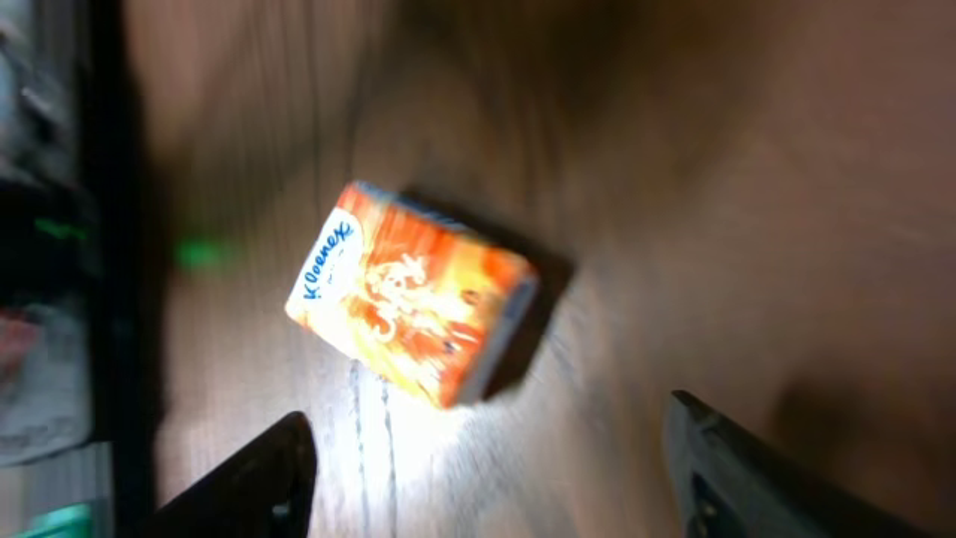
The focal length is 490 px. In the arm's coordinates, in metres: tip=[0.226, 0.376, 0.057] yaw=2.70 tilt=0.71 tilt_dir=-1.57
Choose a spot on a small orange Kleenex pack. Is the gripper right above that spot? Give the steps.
Small orange Kleenex pack: pixel (413, 293)
Where the gripper would land: (545, 414)
Offset right in the picture ≈ -0.035 m
Offset up in the picture ≈ 0.037 m
Picture right, in the arm's axes = (cos(yaw), sin(yaw)) = (cos(2.70), sin(2.70)) = (-0.904, 0.427)
Picture up, in the arm's axes = (-sin(yaw), cos(yaw)) = (-0.427, -0.904)
Move = offset right × picture right + offset up × picture up = -0.035 × (-0.904, 0.427) + 0.037 × (-0.427, -0.904) = (0.016, -0.048) m
Goal = tip + move = (0.226, 0.376) + (0.016, -0.048) = (0.242, 0.328) m
Length of the move = √(0.016² + (-0.048)²) = 0.051 m
Lined up (within 0.02 m)? 0.051 ≥ 0.02, so no
